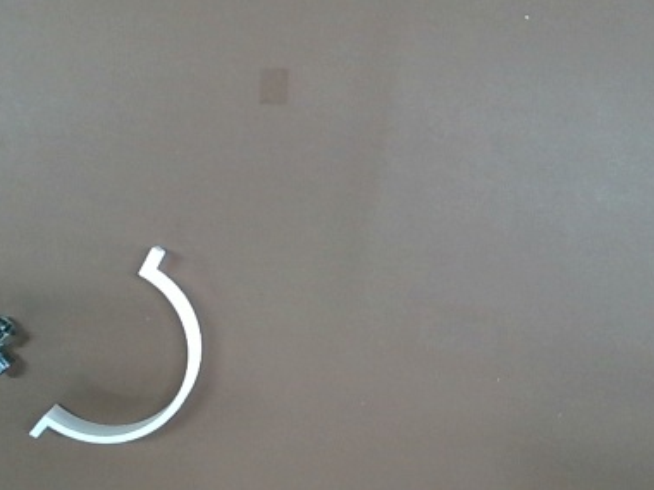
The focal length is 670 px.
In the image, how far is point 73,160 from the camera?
0.561 meters

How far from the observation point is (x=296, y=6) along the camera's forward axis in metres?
0.559

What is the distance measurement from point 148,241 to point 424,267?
237 mm

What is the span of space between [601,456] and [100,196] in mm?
492

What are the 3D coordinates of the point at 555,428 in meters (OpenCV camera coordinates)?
(0.200, 0.162, 0.585)

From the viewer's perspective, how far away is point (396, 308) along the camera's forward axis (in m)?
0.576

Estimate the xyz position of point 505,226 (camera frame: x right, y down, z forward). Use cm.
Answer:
(15.0, -1.5, 57.4)

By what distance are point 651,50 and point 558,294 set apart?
215mm

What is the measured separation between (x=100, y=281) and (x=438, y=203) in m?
0.297

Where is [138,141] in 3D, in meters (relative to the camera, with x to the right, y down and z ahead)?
(-0.160, -0.087, 0.562)

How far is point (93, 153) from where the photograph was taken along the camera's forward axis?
56.1cm

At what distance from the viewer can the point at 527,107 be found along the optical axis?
0.569 m

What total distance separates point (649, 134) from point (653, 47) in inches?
2.81

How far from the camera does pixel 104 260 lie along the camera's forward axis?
0.567m

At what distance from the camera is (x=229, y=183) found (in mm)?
566

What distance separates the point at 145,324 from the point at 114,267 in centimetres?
5.6

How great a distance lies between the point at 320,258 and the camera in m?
0.572

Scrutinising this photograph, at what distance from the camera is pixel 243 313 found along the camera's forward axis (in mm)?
572
